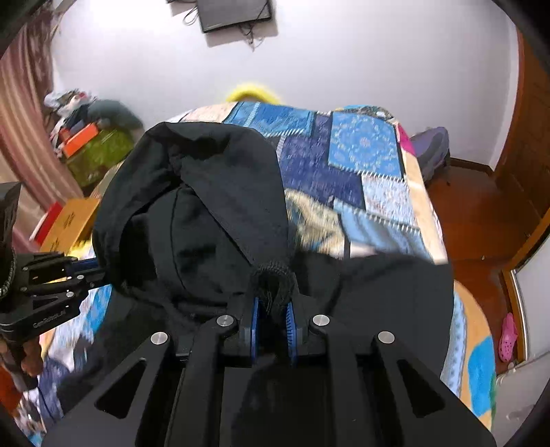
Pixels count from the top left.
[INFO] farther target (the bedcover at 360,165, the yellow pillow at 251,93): yellow pillow
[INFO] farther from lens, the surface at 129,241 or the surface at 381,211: surface at 381,211
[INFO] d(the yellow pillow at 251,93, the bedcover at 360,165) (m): 0.989
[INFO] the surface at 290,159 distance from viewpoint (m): 0.466
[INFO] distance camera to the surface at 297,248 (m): 0.236
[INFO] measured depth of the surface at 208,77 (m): 1.025
